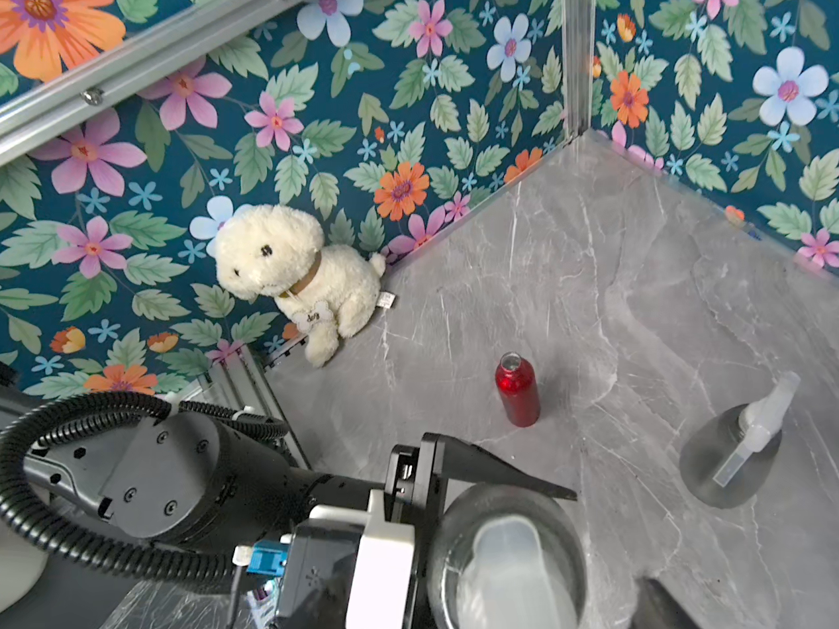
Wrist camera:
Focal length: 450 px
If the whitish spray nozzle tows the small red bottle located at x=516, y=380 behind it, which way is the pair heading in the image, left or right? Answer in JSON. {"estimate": "right"}
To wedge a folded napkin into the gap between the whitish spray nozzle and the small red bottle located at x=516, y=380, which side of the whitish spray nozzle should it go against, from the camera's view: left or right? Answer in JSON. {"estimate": "left"}
